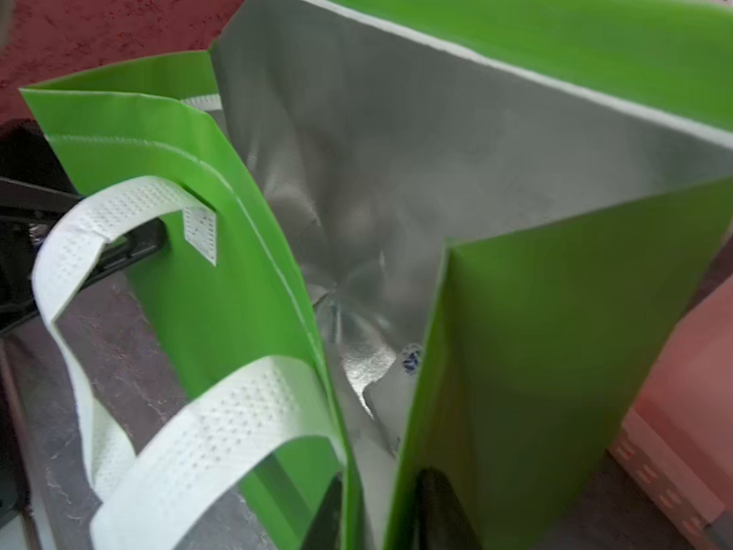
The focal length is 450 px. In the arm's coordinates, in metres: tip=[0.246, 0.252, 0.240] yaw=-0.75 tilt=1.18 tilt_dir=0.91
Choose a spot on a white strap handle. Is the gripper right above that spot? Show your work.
White strap handle: at (224, 447)
Spot straight below the gripper: (406, 503)
Offset right in the picture ≈ -0.036 m
Offset up in the picture ≈ 0.008 m
Picture right, in the arm's axes = (cos(yaw), sin(yaw)) = (cos(-0.75), sin(-0.75)) = (0.732, -0.682)
Picture up, in the arm's axes = (-sin(yaw), cos(yaw)) = (0.682, 0.732)
Move = offset right × picture right + offset up × picture up = -0.036 × (0.732, -0.682) + 0.008 × (0.682, 0.732) = (-0.021, 0.030) m
Goal = tip + move = (0.246, 0.252) + (-0.021, 0.030) = (0.225, 0.282) m
Distance to move = √((-0.021)² + 0.030²) = 0.037 m
Lined up (within 0.02 m)? 0.037 ≥ 0.02, so no
